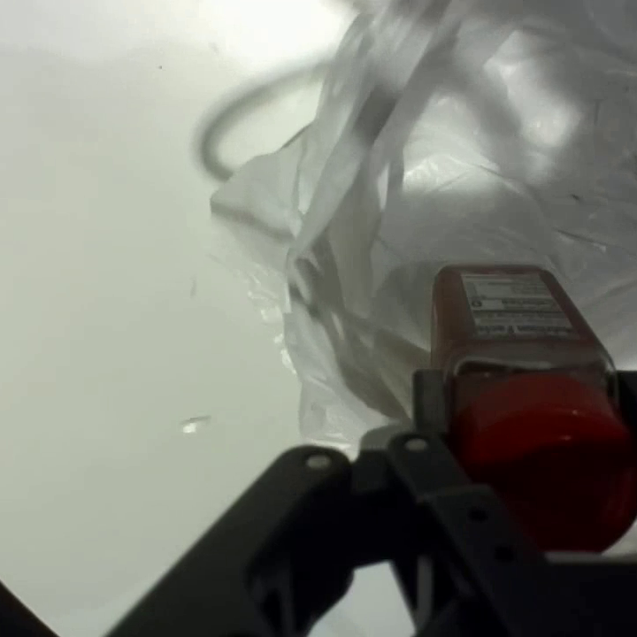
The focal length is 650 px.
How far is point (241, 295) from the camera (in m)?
0.280
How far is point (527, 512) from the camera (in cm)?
13.7
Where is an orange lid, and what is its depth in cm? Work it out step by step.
Location: (541, 434)
Opposite edges: (489, 387), (629, 527)
Span in the image = sqrt((629 - 489)^2 + (527 - 387)^2) = 198 px
Physical span: about 4.2 cm
Distance = focal length * physical span / span in the image = 650 * 4.2 / 198 = 13.8 cm
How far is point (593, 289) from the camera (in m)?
0.236
